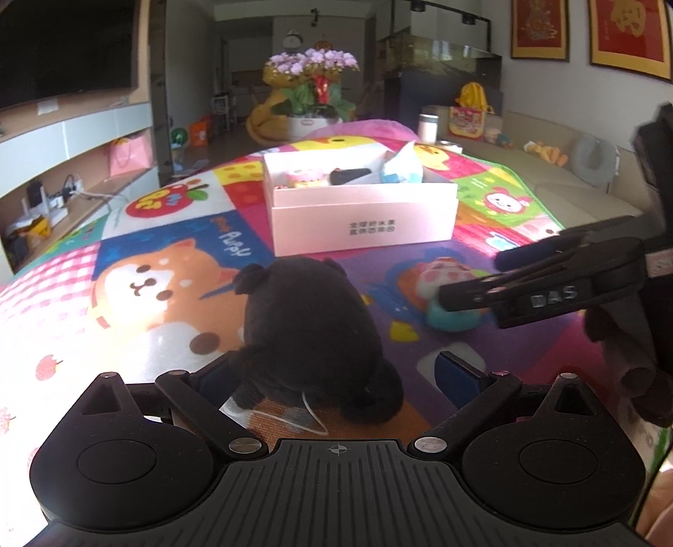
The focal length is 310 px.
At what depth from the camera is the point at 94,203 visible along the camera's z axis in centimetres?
129.8

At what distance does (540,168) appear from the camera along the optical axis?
132.2 cm

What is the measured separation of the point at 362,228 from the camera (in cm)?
31.0

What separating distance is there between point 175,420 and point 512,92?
2910 mm

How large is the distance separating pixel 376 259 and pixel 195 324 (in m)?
0.177

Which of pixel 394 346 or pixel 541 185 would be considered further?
pixel 541 185

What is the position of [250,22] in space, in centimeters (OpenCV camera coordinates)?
(-149.8, -445.1, 398.7)

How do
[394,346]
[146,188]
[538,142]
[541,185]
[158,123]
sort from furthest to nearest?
[158,123], [146,188], [538,142], [541,185], [394,346]

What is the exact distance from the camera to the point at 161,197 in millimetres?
435

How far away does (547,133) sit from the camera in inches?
61.76

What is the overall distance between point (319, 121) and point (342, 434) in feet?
4.330

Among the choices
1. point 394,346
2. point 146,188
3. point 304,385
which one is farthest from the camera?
point 146,188

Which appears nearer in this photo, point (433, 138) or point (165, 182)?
point (433, 138)

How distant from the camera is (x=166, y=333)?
0.692ft

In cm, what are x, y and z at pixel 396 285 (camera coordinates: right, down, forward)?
(5.2, 0.6, 27.3)

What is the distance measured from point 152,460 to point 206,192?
0.475 m

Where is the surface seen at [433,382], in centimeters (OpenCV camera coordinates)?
(6.0, 6.4, 18.1)

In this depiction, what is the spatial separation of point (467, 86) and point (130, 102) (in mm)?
2575

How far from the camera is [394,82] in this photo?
7.071 feet

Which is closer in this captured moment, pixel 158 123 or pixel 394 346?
pixel 394 346

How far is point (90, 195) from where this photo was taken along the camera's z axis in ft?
4.475

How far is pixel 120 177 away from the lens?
1.702 m

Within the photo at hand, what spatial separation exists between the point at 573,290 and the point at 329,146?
65.0 centimetres
